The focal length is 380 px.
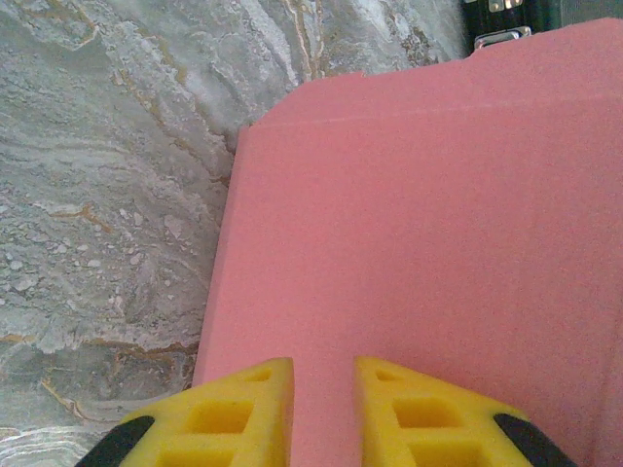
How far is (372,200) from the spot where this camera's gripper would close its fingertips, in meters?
0.053

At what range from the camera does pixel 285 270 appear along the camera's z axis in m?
0.138

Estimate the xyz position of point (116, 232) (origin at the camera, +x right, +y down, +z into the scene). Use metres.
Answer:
(-0.081, -0.001, 0.154)

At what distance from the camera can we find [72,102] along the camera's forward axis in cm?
13.7

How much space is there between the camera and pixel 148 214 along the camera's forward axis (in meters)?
0.162

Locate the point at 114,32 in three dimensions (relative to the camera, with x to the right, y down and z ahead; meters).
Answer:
(-0.076, -0.076, 0.143)

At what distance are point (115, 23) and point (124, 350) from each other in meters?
0.132

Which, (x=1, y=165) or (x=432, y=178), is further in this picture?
(x=1, y=165)

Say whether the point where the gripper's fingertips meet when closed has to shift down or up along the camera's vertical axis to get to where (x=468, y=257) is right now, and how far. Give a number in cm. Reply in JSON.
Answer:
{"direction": "up", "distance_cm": 2.9}

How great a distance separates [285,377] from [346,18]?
0.210 m

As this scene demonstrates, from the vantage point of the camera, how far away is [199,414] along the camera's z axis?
0.068 metres

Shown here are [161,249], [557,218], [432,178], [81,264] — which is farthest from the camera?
[161,249]

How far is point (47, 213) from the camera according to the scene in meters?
0.137

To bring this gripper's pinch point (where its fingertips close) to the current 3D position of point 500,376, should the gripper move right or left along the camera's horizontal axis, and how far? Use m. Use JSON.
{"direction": "right", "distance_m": 0.040}

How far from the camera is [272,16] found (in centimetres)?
18.6

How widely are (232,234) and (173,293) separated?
3.9cm

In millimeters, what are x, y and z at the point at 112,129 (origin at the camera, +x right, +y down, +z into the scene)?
(-79, -41, 147)

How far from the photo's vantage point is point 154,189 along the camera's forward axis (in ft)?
0.530

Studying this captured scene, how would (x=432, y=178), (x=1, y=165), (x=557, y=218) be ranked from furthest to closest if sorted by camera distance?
(x=1, y=165) → (x=432, y=178) → (x=557, y=218)

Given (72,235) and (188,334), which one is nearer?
(72,235)

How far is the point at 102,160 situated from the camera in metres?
0.147

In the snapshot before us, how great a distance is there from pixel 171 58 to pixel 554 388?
17.2 cm

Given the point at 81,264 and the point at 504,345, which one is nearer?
the point at 504,345

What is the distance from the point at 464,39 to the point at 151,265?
29.4cm

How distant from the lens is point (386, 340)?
0.106 m

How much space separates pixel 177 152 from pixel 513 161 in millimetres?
133

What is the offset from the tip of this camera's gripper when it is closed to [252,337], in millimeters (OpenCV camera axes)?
(-26, 5, 54)
